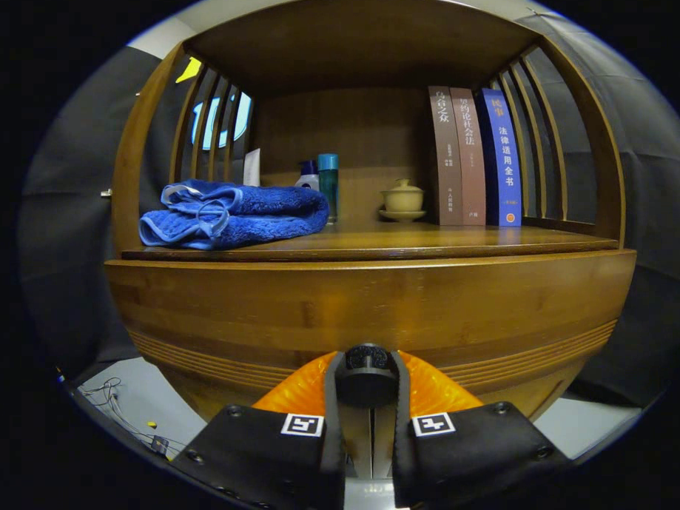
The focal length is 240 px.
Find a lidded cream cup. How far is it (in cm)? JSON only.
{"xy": [402, 199], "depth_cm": 38.8}
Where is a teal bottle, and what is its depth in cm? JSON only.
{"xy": [328, 184], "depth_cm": 39.4}
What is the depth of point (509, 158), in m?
0.291
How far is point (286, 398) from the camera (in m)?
0.081
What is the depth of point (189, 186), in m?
0.224
